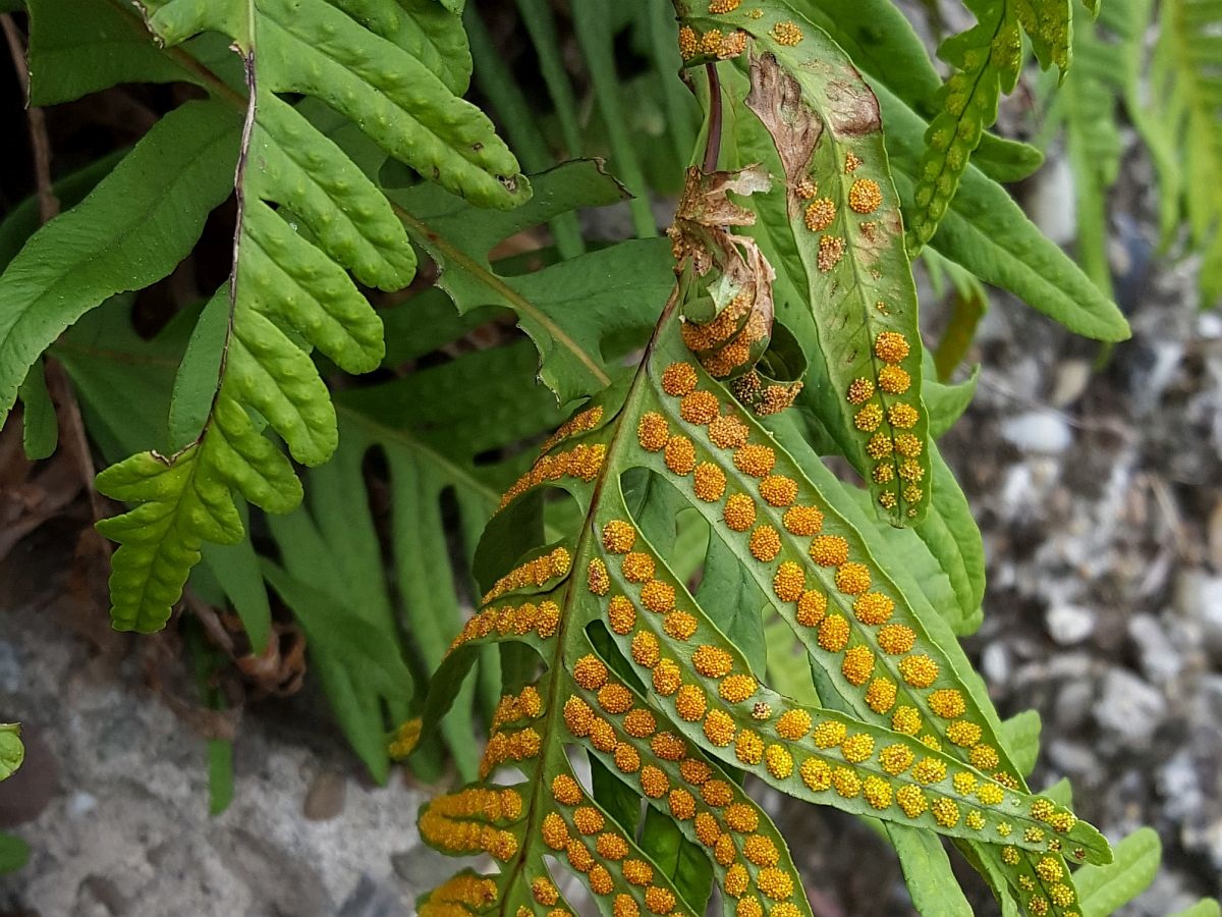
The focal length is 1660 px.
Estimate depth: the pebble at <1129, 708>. 0.255 m
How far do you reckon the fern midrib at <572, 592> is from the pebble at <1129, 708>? 0.161 m
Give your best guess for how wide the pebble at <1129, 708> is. 0.010 m
